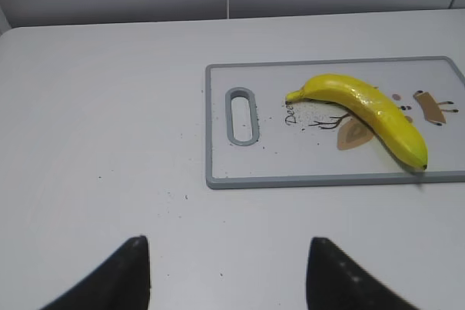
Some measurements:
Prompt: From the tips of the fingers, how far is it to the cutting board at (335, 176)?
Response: 12.9 inches.

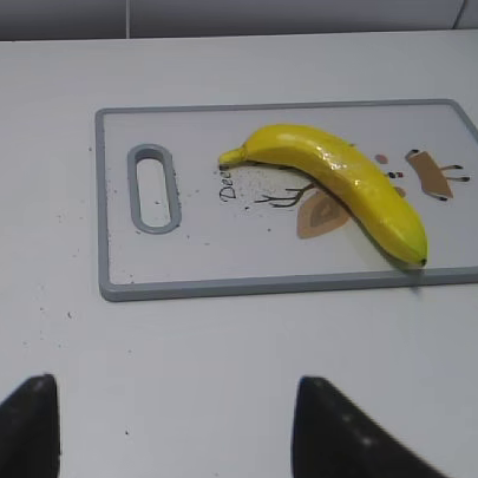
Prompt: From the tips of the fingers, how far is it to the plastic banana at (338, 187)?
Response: 15.3 inches.

